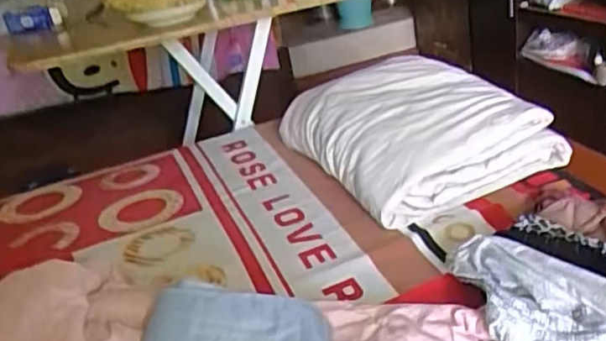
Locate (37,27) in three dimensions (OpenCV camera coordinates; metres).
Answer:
(-0.551, -0.299, 1.511)

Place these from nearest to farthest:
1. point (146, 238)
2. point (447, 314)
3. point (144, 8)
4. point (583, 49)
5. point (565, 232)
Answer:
point (447, 314) < point (565, 232) < point (146, 238) < point (144, 8) < point (583, 49)

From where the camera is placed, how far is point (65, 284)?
2.726ft

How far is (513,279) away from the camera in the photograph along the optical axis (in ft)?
2.442

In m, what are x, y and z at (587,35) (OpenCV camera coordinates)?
(1.140, -0.547, 2.442)

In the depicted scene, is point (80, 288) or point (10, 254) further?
point (10, 254)

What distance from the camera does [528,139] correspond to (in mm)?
1129

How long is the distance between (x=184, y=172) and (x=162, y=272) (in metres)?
0.367

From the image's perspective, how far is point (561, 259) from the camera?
0.749 m

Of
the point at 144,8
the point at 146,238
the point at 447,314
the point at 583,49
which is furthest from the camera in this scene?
the point at 583,49

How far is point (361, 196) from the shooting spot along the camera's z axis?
3.622 ft

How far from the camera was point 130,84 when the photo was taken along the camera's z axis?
277.5 centimetres

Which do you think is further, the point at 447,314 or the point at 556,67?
the point at 556,67

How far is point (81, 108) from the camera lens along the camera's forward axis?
9.106ft

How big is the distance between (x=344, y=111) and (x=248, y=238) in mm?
326

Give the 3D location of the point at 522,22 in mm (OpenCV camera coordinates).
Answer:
(941, -640, 2665)

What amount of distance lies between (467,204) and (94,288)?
1.910 feet

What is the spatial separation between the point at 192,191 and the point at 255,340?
0.637 metres

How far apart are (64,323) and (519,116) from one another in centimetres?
80.4

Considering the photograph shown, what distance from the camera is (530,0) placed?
8.505ft

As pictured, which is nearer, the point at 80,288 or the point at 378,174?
the point at 80,288

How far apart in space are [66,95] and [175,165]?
147.8 cm

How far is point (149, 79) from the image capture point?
9.234 feet
